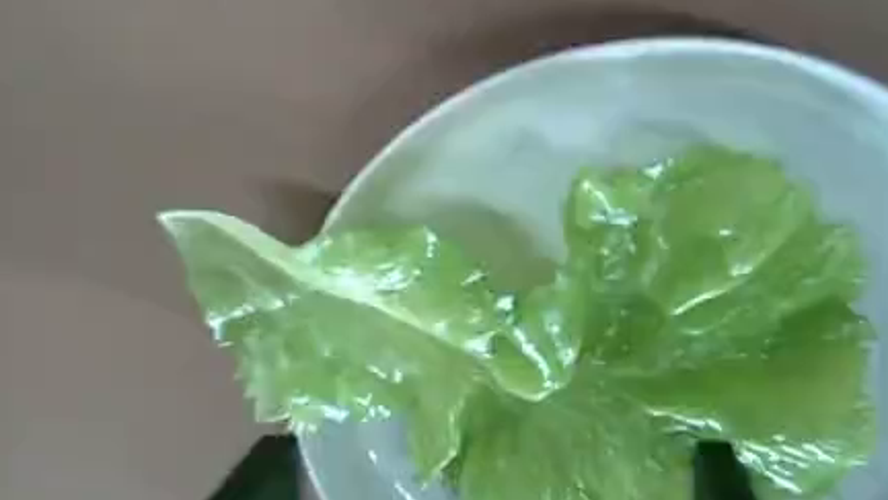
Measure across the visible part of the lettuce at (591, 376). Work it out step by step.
Real size ~ 14.4 cm
Edge pixels: (260, 417), (870, 342)
Size in the image = sqrt((870 - 260)**2 + (417 - 342)**2) = 615 px
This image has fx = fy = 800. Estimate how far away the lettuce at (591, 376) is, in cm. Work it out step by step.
Distance = focal length * real size / size in the image = 800 * 14.4 / 615 = 18.7 cm
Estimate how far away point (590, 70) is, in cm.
16.5
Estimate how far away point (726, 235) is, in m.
0.18
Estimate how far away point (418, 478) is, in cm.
21.3
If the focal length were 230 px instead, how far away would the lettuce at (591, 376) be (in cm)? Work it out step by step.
Distance = focal length * real size / size in the image = 230 * 14.4 / 615 = 5.4 cm
